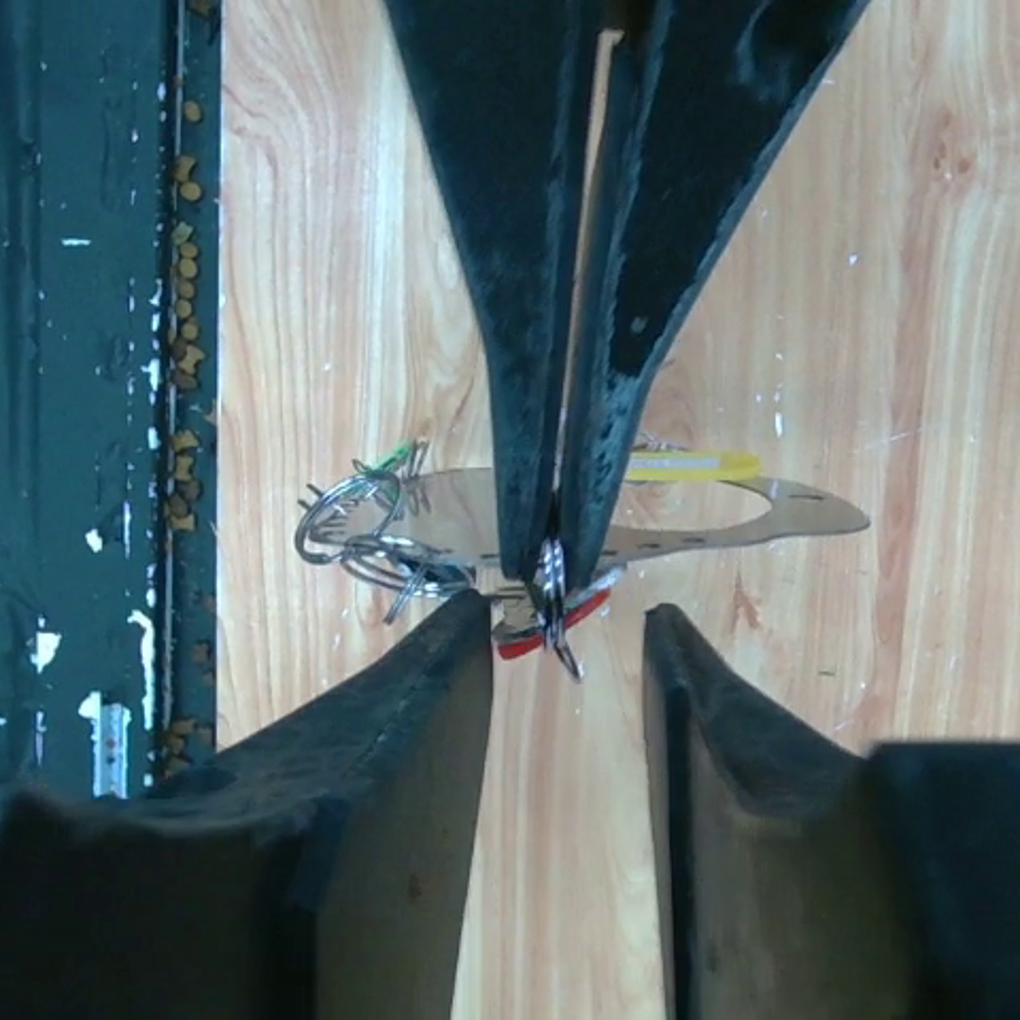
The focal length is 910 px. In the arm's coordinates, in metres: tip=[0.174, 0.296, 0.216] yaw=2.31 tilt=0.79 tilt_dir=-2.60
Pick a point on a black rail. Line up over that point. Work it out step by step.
Black rail: at (71, 423)
Where the gripper would land: (490, 496)
Error right in the picture ≈ -0.148 m
Error up in the picture ≈ 0.031 m
Picture right, in the arm's axes = (cos(yaw), sin(yaw)) = (cos(2.31), sin(2.31)) = (-0.674, 0.739)
Picture up, in the arm's axes = (-sin(yaw), cos(yaw)) = (-0.739, -0.674)
Move = error right × picture right + error up × picture up = -0.148 × (-0.674, 0.739) + 0.031 × (-0.739, -0.674) = (0.077, -0.130) m
Goal = tip + move = (0.174, 0.296) + (0.077, -0.130) = (0.251, 0.166) m
Distance to move = √(0.077² + (-0.130)²) = 0.151 m
Already lined up (within 0.02 m)? 0.151 ≥ 0.02, so no
